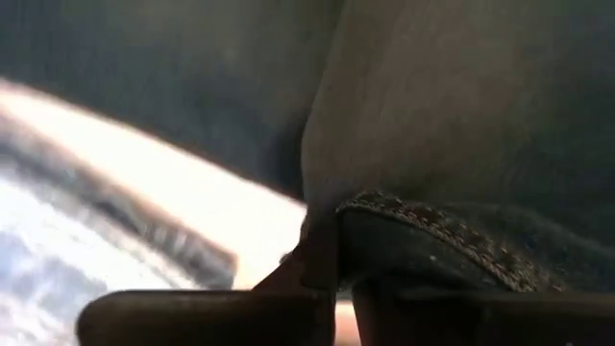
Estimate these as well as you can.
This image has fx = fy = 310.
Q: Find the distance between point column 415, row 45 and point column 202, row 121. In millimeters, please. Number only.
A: 130
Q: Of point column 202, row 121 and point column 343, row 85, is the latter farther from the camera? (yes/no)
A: no
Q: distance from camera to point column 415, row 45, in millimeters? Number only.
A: 155
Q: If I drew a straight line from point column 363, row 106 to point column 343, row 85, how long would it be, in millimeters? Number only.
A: 15
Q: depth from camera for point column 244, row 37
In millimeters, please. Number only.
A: 162
